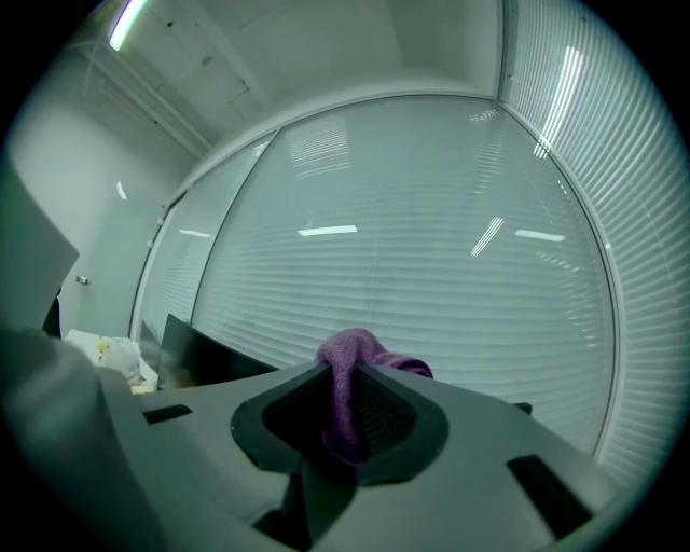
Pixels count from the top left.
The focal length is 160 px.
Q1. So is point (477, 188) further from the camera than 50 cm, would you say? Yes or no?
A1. no

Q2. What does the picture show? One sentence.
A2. A gripper holds a purple cloth in a room with glass panels and blinds.

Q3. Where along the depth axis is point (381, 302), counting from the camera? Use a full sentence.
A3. The photo places point (381, 302) at a depth of 29.3 cm.

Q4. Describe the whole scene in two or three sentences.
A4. A fisheye view shows a gripper holding a purple cloth in an indoor room. Behind it are large glass panels with blinds and reflections of ceiling lights. A door, a dark screen and some white items are on the left.

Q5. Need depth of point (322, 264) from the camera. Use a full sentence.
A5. From the viewpoint of this photo, point (322, 264) is 35.7 cm away.

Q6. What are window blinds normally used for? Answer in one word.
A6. Shading

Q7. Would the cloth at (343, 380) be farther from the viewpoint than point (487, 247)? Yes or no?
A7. no

